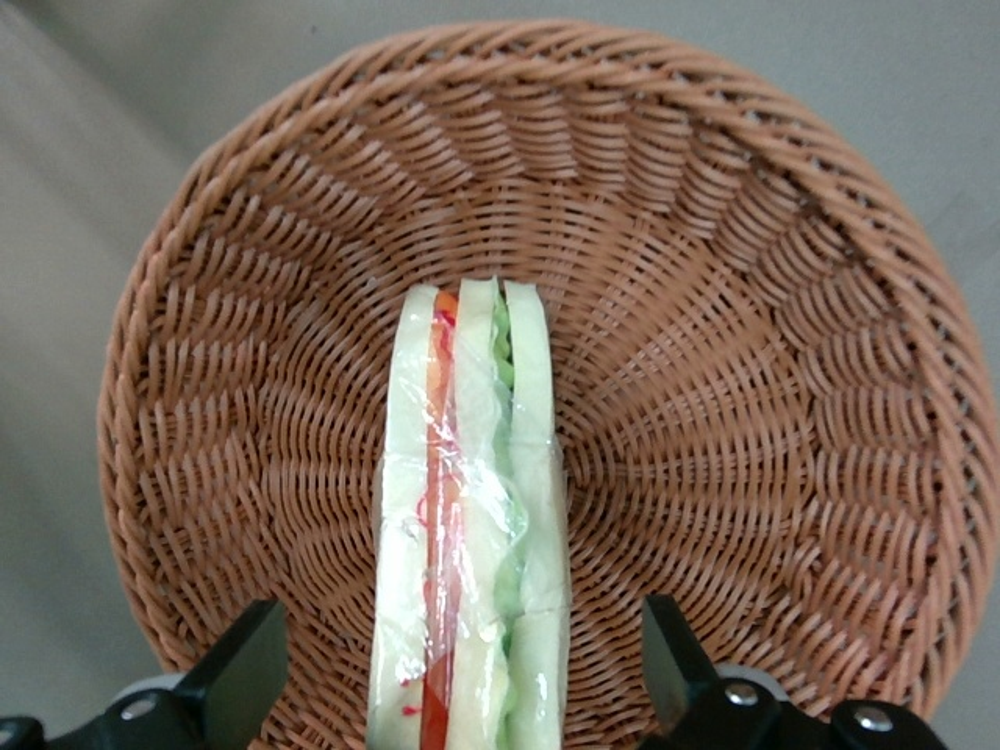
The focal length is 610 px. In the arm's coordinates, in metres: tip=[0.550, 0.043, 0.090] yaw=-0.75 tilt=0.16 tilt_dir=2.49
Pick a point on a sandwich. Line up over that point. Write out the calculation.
Sandwich: at (471, 517)
Where the gripper would land: (459, 577)
Gap right in the image ≈ 0.005 m
Gap up in the image ≈ 0.018 m
Image right, in the arm's axes = (cos(yaw), sin(yaw)) = (cos(-0.75), sin(-0.75)) = (0.732, -0.682)
Image up, in the arm's axes = (-sin(yaw), cos(yaw)) = (0.682, 0.732)
Move = gap right × image right + gap up × image up = 0.005 × (0.732, -0.682) + 0.018 × (0.682, 0.732) = (0.016, 0.010) m
New position = tip + move = (0.550, 0.043) + (0.016, 0.010) = (0.566, 0.053) m
Distance to move = √(0.016² + 0.010²) = 0.019 m
Lined up before the move (within 0.02 m)? 0.019 < 0.02, so yes
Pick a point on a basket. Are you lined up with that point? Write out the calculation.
Basket: at (750, 346)
Where the gripper would land: (459, 577)
Gap right in the image ≈ 0.090 m
Gap up in the image ≈ 0.055 m
Image right, in the arm's axes = (cos(yaw), sin(yaw)) = (cos(-0.75), sin(-0.75)) = (0.732, -0.682)
Image up, in the arm's axes = (-sin(yaw), cos(yaw)) = (0.682, 0.732)
Move = gap right × image right + gap up × image up = 0.090 × (0.732, -0.682) + 0.055 × (0.682, 0.732) = (0.103, -0.021) m
New position = tip + move = (0.550, 0.043) + (0.103, -0.021) = (0.653, 0.022) m
Distance to move = √(0.103² + (-0.021)²) = 0.105 m
Lined up (within 0.02 m)? 0.105 ≥ 0.02, so no
